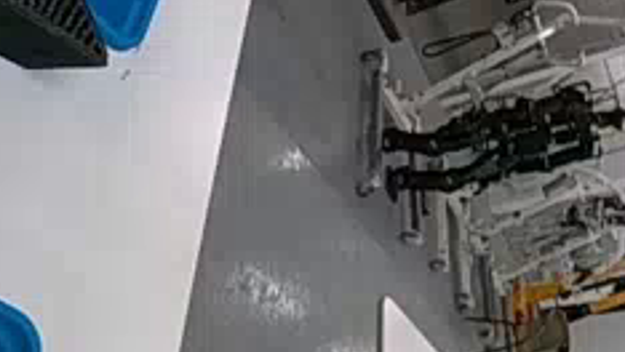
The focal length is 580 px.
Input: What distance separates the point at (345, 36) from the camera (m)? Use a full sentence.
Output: Seen from the camera, the point at (345, 36) lies at a depth of 3.61 meters.
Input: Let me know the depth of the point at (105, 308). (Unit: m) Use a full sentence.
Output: By my estimate, the point at (105, 308) is 0.45 meters from the camera.
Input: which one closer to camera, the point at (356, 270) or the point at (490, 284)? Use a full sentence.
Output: Of the two, the point at (356, 270) and the point at (490, 284), the one nearest the camera is the point at (356, 270).
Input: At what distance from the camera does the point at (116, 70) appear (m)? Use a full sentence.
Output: The image puts the point at (116, 70) at a depth of 0.53 meters.
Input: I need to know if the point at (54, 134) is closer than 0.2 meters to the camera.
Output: no
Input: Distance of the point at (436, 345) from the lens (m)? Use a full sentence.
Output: The depth of the point at (436, 345) is 3.69 meters.
